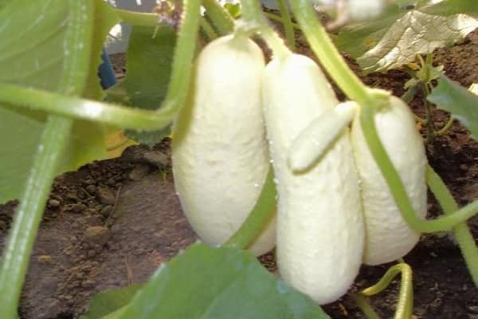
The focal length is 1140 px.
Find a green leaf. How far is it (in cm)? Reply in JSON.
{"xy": [218, 290], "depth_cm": 49.0}
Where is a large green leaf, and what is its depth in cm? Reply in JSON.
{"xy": [149, 72], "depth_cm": 72.3}
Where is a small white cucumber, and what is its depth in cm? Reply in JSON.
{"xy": [315, 188], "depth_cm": 50.0}
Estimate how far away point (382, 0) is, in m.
0.825
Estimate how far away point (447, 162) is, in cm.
92.8
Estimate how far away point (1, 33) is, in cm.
54.5
